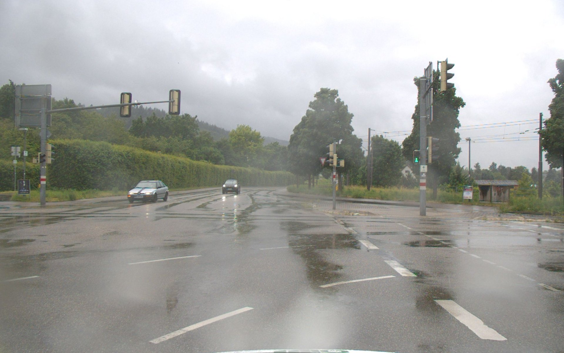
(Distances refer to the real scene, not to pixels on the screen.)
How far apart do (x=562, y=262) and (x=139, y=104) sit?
23.0m

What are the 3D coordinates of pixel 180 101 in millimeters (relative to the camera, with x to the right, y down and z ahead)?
(-6009, -3913, 26964)

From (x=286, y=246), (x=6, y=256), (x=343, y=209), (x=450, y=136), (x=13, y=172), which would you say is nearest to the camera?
(x=6, y=256)

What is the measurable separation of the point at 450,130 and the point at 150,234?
88.4 ft

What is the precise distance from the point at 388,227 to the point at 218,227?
539cm

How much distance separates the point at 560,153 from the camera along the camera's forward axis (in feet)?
96.2

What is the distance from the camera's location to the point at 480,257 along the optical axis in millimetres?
9584

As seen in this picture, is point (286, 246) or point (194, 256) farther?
point (286, 246)

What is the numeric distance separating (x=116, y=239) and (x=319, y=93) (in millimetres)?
34752

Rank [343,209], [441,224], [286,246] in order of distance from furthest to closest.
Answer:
[343,209] > [441,224] > [286,246]

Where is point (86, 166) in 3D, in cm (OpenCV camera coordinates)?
(-1613, -56, 3822)

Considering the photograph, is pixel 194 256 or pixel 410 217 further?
pixel 410 217

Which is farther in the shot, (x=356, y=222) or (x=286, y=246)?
(x=356, y=222)

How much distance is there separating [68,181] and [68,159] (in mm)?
1689

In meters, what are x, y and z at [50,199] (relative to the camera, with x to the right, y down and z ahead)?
(-14.80, 1.57, 29.74)

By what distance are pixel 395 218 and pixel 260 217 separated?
5.42 metres

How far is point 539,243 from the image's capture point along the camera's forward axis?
12.1 metres

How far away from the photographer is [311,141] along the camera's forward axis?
43111mm

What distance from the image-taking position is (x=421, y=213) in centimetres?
2160

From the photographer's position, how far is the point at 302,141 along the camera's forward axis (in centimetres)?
4385

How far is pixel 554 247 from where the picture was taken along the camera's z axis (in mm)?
11285

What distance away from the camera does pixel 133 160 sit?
43.6m

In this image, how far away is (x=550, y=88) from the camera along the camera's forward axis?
31271 millimetres
